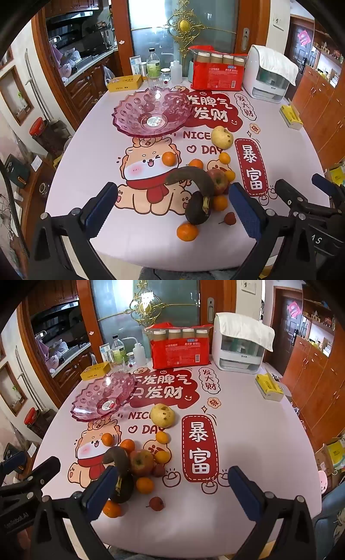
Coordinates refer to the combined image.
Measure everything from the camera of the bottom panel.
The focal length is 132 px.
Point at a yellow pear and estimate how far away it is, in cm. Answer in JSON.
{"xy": [162, 415], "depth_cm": 34.7}
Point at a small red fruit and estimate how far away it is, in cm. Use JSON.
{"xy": [157, 503], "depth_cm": 24.3}
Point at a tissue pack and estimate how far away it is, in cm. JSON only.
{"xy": [269, 386], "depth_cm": 42.3}
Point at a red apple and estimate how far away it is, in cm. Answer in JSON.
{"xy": [141, 462], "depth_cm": 27.3}
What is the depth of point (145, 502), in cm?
26.8
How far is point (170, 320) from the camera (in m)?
0.55
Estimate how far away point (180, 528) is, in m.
0.23
